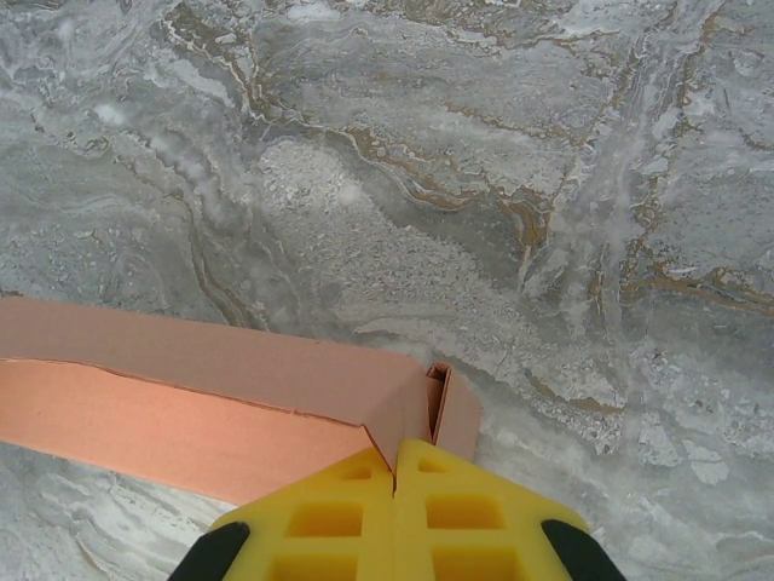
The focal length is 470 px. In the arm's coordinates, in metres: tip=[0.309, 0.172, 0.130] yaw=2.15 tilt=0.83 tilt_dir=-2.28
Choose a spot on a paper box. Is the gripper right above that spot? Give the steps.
Paper box: at (162, 372)
Spot straight below the gripper: (474, 462)
Error right in the image: about -0.054 m
Error up in the image: about 0.021 m
Image right, in the arm's axes = (cos(yaw), sin(yaw)) = (cos(2.15), sin(2.15)) = (-0.547, 0.837)
Image up, in the arm's axes = (-sin(yaw), cos(yaw)) = (-0.837, -0.547)
Move = error right * image right + error up * image up = -0.054 * (-0.547, 0.837) + 0.021 * (-0.837, -0.547) = (0.012, -0.057) m
Goal = tip + move = (0.309, 0.172) + (0.012, -0.057) = (0.321, 0.115) m
Length of the move = sqrt(0.012^2 + (-0.057)^2) = 0.058 m
Lined up (within 0.02 m)? 0.058 >= 0.02, so no
